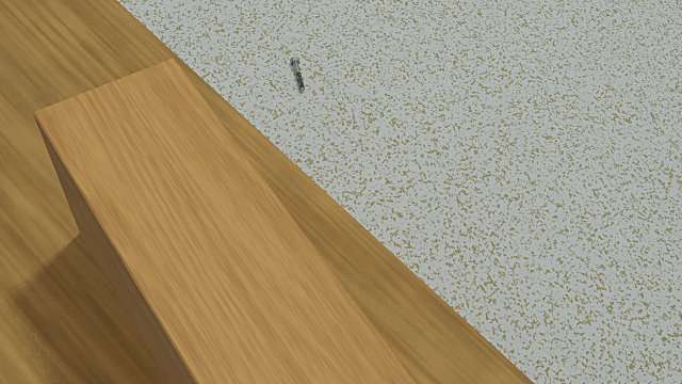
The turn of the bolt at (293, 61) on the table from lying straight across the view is 76°.
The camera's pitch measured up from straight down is 33°.
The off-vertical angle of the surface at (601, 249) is 90°.
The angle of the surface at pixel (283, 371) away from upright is 90°.
